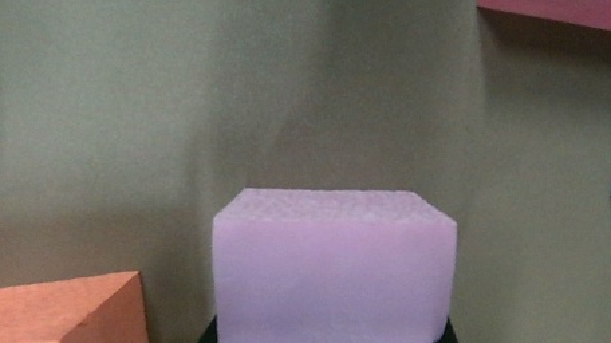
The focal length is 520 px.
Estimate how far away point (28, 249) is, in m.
0.176
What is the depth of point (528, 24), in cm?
18.9
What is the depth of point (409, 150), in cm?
18.8
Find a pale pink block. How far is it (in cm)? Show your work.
Location: (332, 280)
Edge pixels: (219, 328), (442, 328)
Apparent size = 442 - 219 = 223 px
Physical size ~ 5.6 cm
Depth = focal length * physical size / apparent size = 520 * 5.6 / 223 = 13.1 cm
